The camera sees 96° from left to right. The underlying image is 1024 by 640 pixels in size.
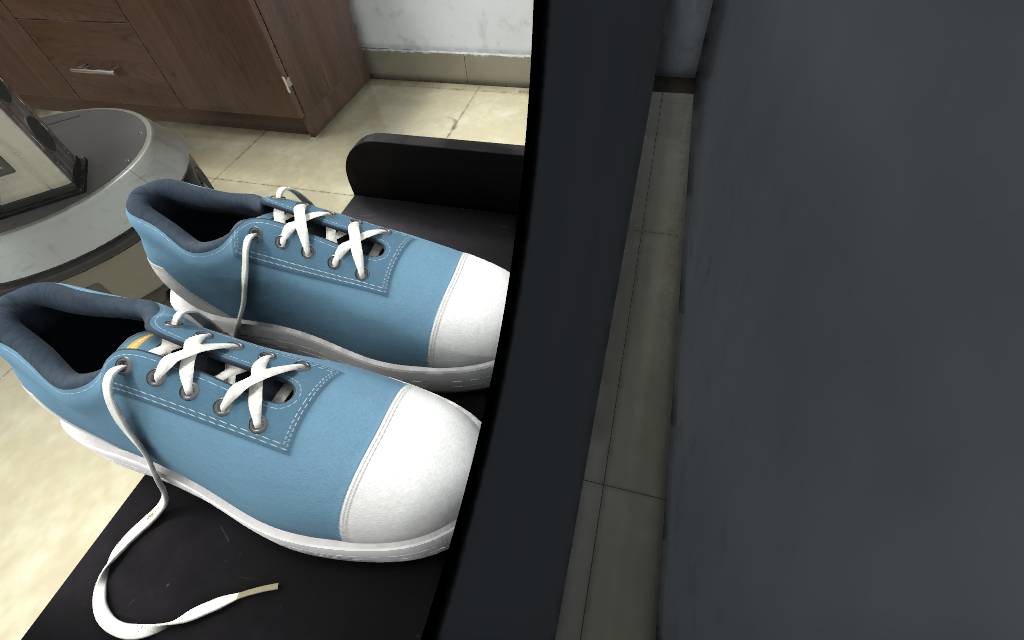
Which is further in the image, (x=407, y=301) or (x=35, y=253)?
(x=35, y=253)

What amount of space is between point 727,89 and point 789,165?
495 mm

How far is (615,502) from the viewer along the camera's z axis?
0.700m

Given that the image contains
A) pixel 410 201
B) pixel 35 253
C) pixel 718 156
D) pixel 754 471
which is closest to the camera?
pixel 754 471

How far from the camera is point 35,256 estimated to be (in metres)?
0.822

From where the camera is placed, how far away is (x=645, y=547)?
2.162 ft

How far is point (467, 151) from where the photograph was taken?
374 millimetres

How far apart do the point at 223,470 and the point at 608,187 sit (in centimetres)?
22.8

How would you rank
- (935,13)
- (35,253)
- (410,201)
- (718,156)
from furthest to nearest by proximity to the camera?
(35,253), (718,156), (410,201), (935,13)

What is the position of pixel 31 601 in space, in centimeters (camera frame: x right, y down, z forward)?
(-70.0, 41.0, 67.0)

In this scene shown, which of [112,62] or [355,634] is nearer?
[355,634]

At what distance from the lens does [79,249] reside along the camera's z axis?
849 millimetres

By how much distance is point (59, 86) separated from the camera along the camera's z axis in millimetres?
1516

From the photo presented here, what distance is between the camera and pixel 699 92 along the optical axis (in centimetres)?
125.4

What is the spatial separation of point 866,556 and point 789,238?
0.238 metres

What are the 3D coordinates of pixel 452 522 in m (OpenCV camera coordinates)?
(-0.029, 0.098, 0.222)

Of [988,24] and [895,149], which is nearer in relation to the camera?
[988,24]

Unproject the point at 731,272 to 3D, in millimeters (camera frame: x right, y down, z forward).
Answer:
(251, -54, 527)

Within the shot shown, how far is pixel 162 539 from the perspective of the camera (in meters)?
0.259

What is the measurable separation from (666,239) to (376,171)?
78.6 cm

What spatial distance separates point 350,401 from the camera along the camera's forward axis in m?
0.223

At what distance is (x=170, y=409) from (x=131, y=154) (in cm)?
102.7

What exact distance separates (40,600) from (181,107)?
1.373 meters
